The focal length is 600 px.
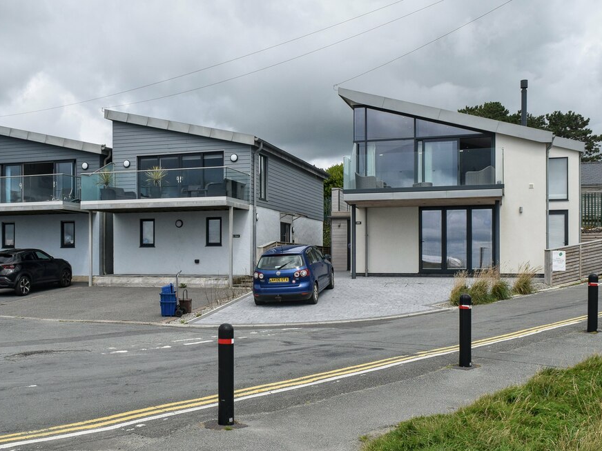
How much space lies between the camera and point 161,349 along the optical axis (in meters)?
11.1

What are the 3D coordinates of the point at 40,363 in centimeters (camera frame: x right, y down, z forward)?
(-429, 227, 972)

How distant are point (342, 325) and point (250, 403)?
755 centimetres

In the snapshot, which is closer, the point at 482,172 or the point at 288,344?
the point at 288,344

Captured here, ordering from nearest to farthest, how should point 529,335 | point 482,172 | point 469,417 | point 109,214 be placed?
point 469,417
point 529,335
point 482,172
point 109,214

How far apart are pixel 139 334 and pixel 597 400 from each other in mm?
9917

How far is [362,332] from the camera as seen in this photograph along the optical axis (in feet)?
41.4

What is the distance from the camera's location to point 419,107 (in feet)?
73.3

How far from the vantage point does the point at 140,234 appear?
2539 cm

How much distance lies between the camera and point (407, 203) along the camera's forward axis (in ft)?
74.0

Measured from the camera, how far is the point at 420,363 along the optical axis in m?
8.92

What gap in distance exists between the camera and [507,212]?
22339 mm

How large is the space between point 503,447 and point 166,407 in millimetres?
3688

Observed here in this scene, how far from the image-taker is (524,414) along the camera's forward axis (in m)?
5.55

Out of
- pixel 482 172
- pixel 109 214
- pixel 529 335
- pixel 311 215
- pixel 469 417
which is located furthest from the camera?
pixel 311 215

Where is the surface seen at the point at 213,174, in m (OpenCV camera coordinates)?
(-3.29, -1.91, 22.48)

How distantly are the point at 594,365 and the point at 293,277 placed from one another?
10.2 metres

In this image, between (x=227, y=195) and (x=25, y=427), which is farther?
(x=227, y=195)

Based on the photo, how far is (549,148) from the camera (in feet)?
74.0

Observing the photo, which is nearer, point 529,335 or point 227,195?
point 529,335

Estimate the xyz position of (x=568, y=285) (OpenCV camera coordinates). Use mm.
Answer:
(8493, 1897, 19353)

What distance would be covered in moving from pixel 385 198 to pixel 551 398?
1574 centimetres

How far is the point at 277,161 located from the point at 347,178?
230 inches
